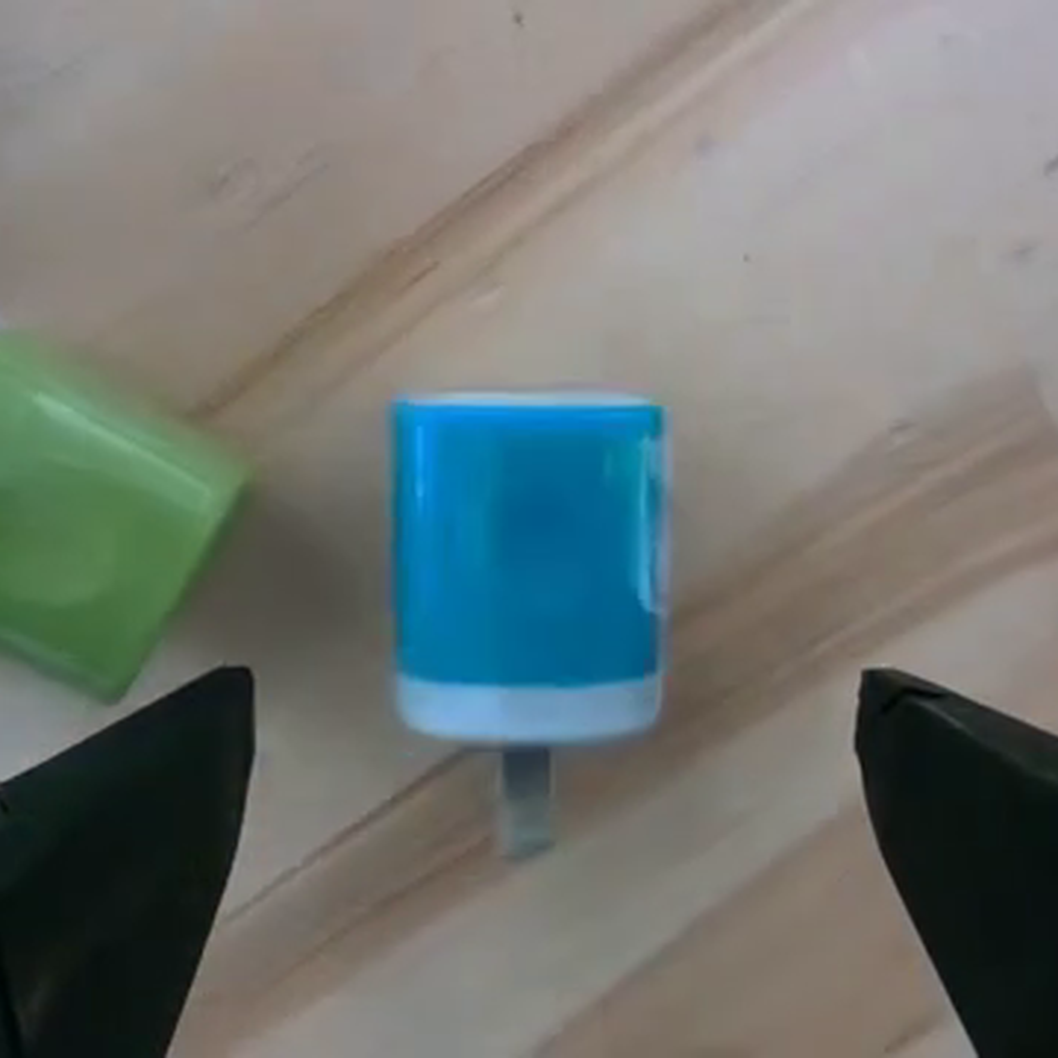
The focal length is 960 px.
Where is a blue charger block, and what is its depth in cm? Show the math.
Pixel: (524, 565)
Endpoints: (395, 625), (662, 625)
Apparent size = 662 - 395 = 267 px
Real size: about 2.7 cm
Depth = focal length * real size / apparent size = 960 * 2.7 / 267 = 9.7 cm
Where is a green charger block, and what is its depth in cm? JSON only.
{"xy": [4, 498], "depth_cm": 8.6}
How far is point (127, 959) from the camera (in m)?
0.076
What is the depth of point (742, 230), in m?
0.117
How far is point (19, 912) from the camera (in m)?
0.061
